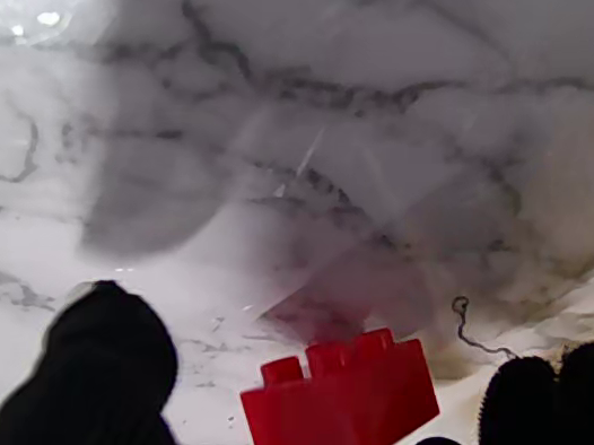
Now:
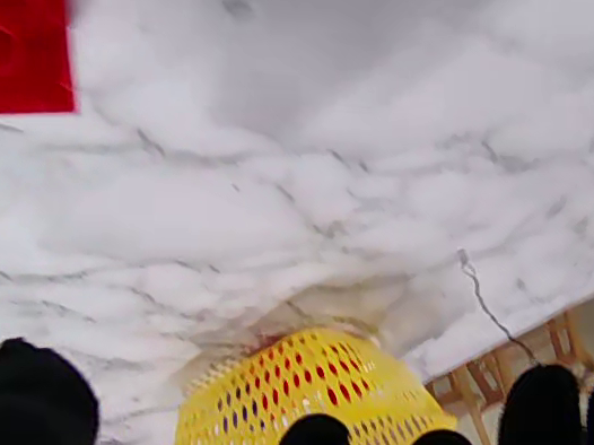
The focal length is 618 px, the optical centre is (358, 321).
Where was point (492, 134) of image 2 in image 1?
out of view
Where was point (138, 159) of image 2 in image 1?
out of view
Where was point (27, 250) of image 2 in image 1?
out of view
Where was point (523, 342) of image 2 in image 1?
out of view
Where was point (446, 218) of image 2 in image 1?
out of view
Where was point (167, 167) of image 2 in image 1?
out of view
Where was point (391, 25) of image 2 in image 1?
out of view
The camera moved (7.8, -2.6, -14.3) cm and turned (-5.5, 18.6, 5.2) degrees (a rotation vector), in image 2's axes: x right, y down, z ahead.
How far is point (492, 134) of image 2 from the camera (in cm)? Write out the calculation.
Match in image 1: out of view, so can't triangulate
Depth ≈ 25.0 cm
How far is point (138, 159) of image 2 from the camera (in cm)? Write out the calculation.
Match in image 1: out of view, so can't triangulate
Depth ≈ 19.3 cm
